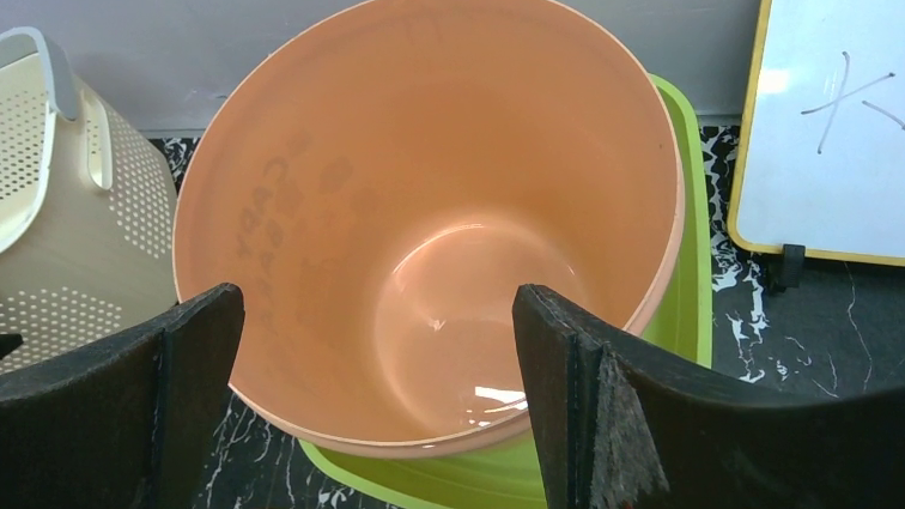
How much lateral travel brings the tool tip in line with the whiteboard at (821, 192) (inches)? right by 12.2 in
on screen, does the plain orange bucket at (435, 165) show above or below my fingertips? above
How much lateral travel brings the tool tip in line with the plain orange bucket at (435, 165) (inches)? right by 1.4 in
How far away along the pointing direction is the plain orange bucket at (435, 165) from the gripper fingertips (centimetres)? about 22.0 cm
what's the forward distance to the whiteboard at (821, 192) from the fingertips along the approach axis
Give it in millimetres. about 171 mm
